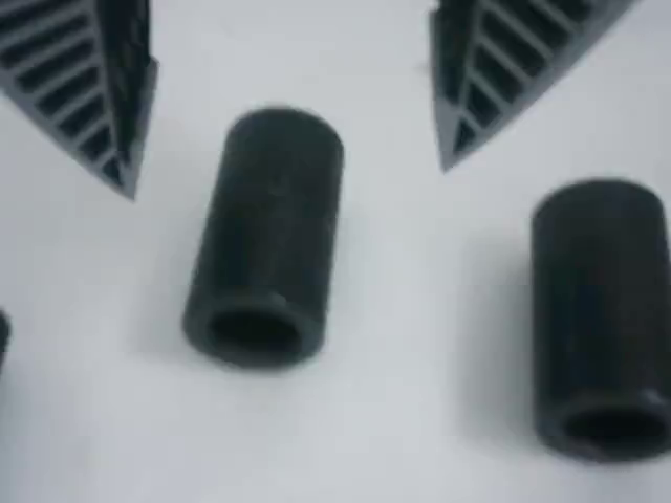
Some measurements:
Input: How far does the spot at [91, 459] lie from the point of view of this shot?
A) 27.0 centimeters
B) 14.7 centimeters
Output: A
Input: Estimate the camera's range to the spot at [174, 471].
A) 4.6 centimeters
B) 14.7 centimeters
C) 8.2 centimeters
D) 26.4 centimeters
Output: D
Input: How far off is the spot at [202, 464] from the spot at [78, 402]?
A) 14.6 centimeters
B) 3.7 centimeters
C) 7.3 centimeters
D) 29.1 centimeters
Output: C
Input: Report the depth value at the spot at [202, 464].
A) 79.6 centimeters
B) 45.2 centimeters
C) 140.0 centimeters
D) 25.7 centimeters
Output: D
